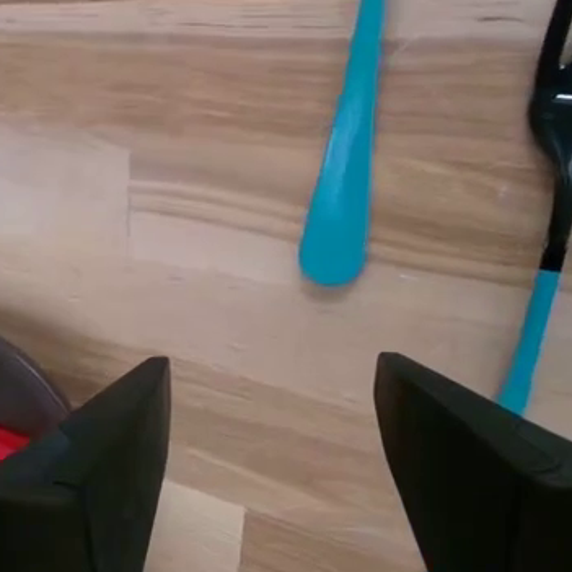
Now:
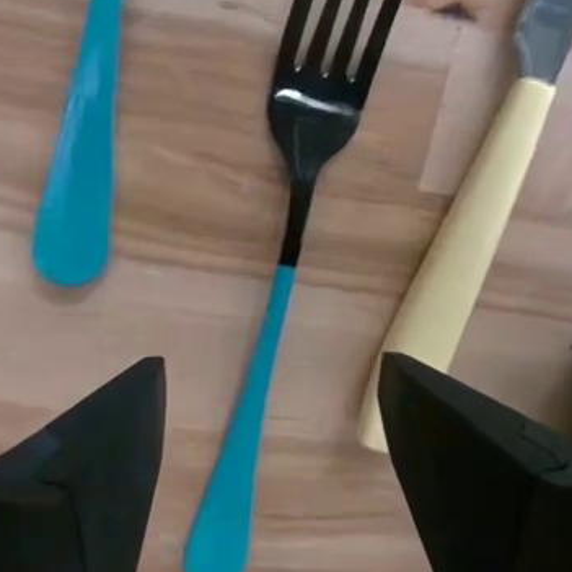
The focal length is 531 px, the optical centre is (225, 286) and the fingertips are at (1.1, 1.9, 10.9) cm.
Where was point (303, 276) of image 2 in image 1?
[569, 282]
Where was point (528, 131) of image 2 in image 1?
out of view
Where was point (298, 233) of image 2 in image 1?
[563, 236]
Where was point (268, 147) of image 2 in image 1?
[527, 151]
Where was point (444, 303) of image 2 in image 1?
out of view
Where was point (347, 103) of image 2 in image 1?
out of view
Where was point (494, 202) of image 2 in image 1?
out of view
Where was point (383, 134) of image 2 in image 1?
out of view
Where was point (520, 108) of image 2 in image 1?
out of view
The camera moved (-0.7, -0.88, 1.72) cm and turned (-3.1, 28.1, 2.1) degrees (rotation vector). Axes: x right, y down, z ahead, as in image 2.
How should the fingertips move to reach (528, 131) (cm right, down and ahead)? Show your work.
Match in image 1: out of view, so can't triangulate
Depth ≈ 14.0 cm
Right of the camera = (x - centre x) · depth / focal length = (528 - 225) · 14.0 / 531 = 8.0 cm
Down from the camera = (y - centre y) · depth / focal length = (131 - 286) · 14.0 / 531 = -4.1 cm
Offset = (right, down, depth) - fingertips = (8.0, -4.1, 14.0) - (1.1, 1.9, 10.9) = (6.9, -6.0, 3.1) cm
Between the fingers? no
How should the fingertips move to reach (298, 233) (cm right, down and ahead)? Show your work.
Match in image 1: (563, 236)
Lens distortion: small, but the shift is too small to rely on once the turn is undone
Depth ≈ 14.8 cm
Right of the camera = (x - centre x) · depth / focal length = (298 - 225) · 14.8 / 531 = 2.0 cm
Down from the camera = (y - centre y) · depth / focal length = (233 - 286) · 14.8 / 531 = -1.5 cm
Offset = (right, down, depth) - fingertips = (2.0, -1.5, 14.8) - (1.1, 1.9, 10.9) = (0.9, -3.4, 3.9) cm
Between the fingers? no
